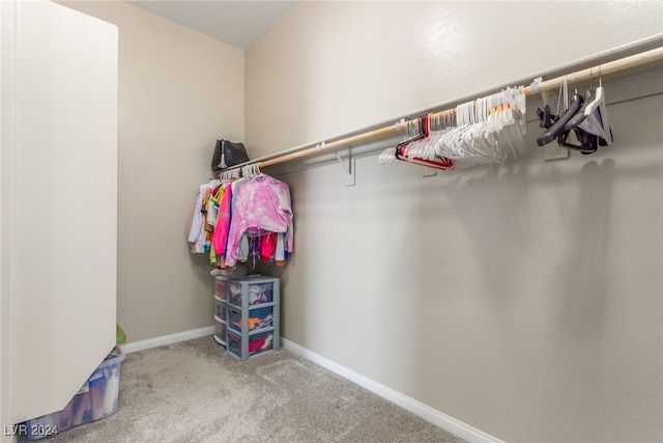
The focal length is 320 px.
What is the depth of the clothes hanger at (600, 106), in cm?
102.0
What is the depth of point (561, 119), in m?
0.982
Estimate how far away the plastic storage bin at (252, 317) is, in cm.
249.0
